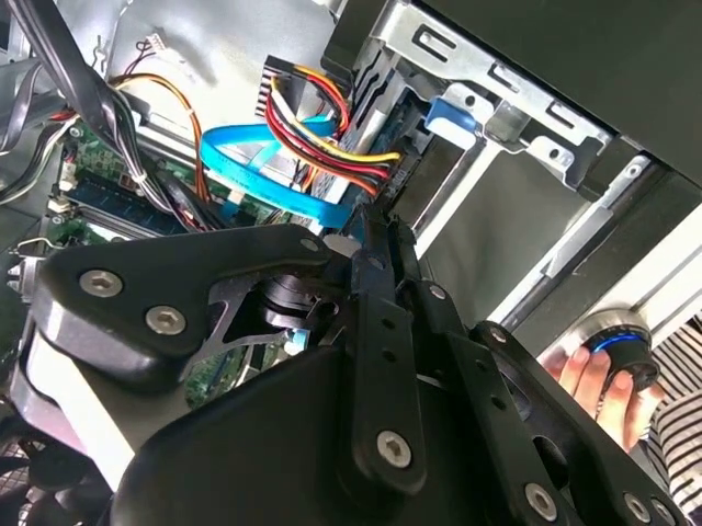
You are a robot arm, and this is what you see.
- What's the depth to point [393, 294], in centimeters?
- 11.3 centimeters
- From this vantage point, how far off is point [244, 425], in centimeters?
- 6.3 centimeters
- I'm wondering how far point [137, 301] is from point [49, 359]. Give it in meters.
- 0.016 meters
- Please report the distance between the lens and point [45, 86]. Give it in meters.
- 0.225 meters
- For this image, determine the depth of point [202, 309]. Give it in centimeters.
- 7.7 centimeters
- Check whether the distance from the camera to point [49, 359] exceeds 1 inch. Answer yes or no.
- yes
